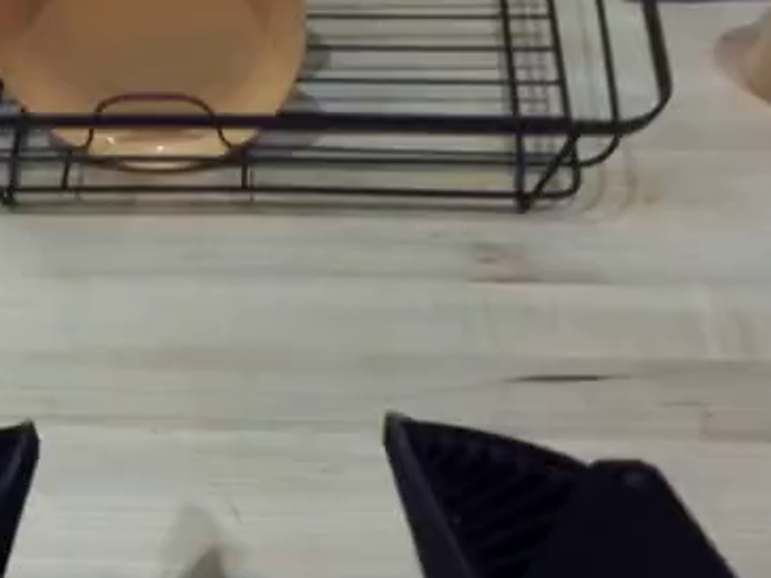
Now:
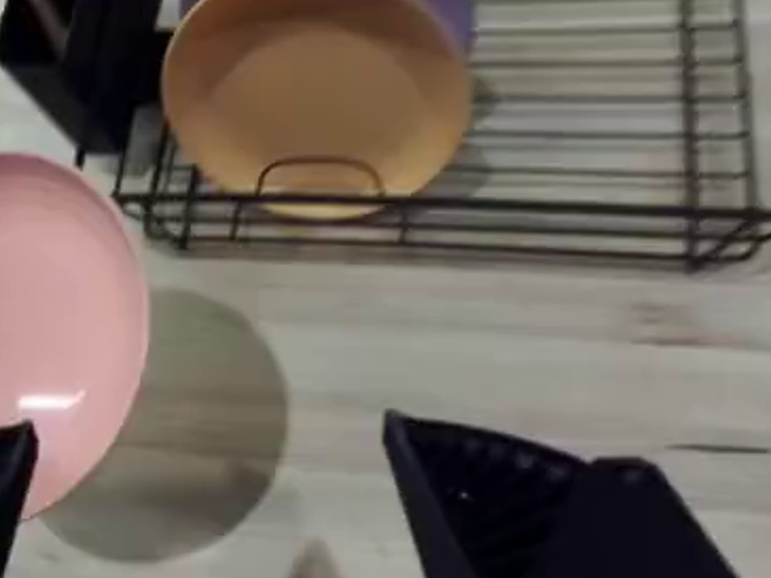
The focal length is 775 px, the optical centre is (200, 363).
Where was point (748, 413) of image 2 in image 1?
[584, 343]
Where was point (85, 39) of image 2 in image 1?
out of view
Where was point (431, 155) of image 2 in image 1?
[267, 94]
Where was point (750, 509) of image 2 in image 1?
[594, 434]
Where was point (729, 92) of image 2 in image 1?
[544, 42]
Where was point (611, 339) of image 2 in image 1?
[453, 279]
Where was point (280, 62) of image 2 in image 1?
out of view
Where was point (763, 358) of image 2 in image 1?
[593, 290]
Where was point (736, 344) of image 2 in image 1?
[567, 277]
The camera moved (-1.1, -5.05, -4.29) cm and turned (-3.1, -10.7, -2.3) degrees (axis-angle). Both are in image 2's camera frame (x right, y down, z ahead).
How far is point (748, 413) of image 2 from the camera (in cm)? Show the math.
Match in image 1: (584, 343)
Lens distortion: small
Without the rotation = (584, 343) rotated by (3.1, 10.7, 2.3) degrees = (788, 316)
Parallax in y = 316 − 413 = -97 px
Pixels from centre = 316 − 363 = -47 px
Depth = (focal length × move down − pixels from centre × move ahead) / parallax = (775 × (-5.05) − (-47) × (-4.29)) / (-97) = (-3913.75 − 201.63) / (-97) = -4115.38 / (-97) = 42.4 cm
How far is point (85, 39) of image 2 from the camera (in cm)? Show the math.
Match in image 1: out of view, so can't triangulate
Depth ≈ 47.4 cm
